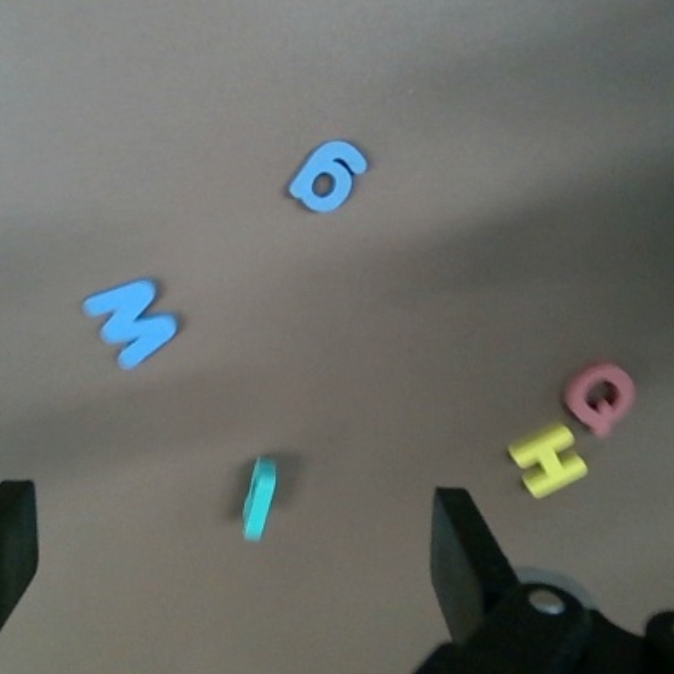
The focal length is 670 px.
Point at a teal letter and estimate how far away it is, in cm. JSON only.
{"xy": [260, 496], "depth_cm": 32.0}
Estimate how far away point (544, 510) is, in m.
0.36
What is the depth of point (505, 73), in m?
0.30
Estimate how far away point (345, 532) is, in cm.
35.6
